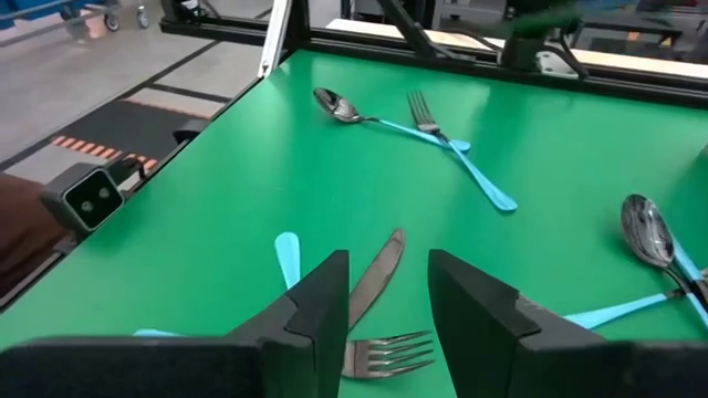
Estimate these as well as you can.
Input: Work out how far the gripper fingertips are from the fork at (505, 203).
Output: 0.272m
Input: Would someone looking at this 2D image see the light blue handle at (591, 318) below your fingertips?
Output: yes
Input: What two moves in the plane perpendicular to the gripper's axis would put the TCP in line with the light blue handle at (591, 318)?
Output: right: 0.164m; down: 0.118m
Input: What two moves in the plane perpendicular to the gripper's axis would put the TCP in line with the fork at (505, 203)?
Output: right: 0.135m; down: 0.069m
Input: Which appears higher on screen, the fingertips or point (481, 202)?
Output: point (481, 202)
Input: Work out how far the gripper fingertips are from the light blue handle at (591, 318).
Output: 0.234m
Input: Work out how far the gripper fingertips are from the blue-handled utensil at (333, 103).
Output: 0.354m
